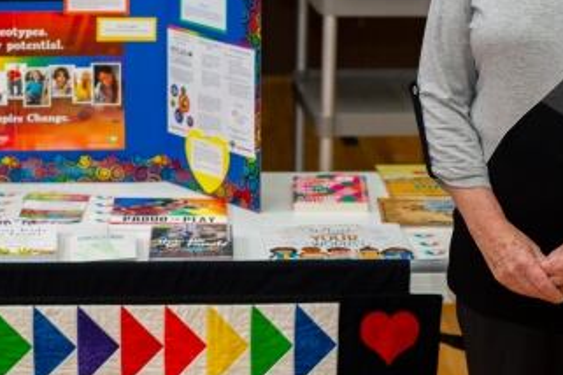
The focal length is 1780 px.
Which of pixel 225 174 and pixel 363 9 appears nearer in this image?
pixel 225 174

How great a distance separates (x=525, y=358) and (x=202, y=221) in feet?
2.23

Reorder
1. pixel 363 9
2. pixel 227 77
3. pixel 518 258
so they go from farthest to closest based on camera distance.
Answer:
pixel 363 9 > pixel 227 77 > pixel 518 258

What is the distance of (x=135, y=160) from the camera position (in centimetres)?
316

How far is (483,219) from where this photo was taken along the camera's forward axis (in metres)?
2.45

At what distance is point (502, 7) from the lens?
94.1 inches

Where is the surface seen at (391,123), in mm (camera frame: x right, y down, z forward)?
(326, -189, 5275)

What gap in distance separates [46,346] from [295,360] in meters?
0.39

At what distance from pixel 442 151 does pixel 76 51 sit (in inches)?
33.8

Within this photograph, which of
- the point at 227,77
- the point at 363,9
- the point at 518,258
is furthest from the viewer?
the point at 363,9

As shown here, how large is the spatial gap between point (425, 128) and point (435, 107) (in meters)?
0.04

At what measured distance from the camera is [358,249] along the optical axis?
2846 mm

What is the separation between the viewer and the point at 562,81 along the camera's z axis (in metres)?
2.37

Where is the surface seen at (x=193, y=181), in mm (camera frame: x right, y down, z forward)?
(-154, -11, 3126)

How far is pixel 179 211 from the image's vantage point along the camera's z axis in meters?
2.99

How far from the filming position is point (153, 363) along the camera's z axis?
2.77m

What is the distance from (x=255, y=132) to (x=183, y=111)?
156 millimetres

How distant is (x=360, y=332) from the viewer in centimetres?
279

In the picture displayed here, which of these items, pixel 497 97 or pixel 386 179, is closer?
pixel 497 97

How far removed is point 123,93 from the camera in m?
3.10

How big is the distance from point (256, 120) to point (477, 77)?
1.93ft

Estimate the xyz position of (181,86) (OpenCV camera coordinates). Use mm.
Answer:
(-173, -174, 3070)

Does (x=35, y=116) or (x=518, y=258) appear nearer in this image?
(x=518, y=258)
